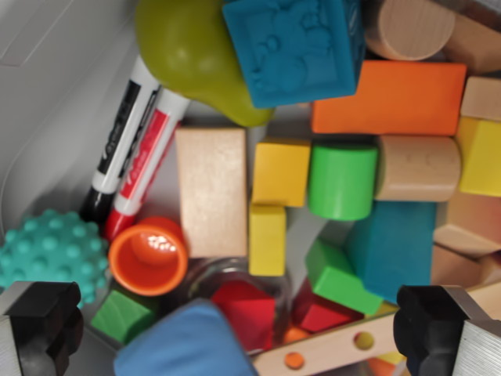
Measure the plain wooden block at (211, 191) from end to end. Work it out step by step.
Actual size ≈ 8.8 cm
Edges: (210, 128), (214, 256)
Size in pixels = √((214 − 210)² + (256 − 128)²) = 128 px
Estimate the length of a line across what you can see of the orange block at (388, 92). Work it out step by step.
Actual size ≈ 4.4 cm
Edges: (387, 133), (389, 61)
Size in pixels = √((389 − 387)² + (133 − 61)²) = 72 px
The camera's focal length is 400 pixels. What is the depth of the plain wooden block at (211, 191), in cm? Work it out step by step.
Depth = focal length × actual size ÷ size in pixels = 400 × 8.8 ÷ 128 = 27.5 cm
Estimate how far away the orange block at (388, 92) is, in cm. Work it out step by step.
Depth = focal length × actual size ÷ size in pixels = 400 × 4.4 ÷ 72 = 24.4 cm
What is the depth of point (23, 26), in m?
0.17
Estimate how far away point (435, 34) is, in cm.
21.7
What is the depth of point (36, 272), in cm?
23.1
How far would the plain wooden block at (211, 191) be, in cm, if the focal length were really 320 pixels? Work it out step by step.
Depth = focal length × actual size ÷ size in pixels = 320 × 8.8 ÷ 128 = 22.0 cm
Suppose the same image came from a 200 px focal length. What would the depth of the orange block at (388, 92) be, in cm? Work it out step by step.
Depth = focal length × actual size ÷ size in pixels = 200 × 4.4 ÷ 72 = 12.2 cm
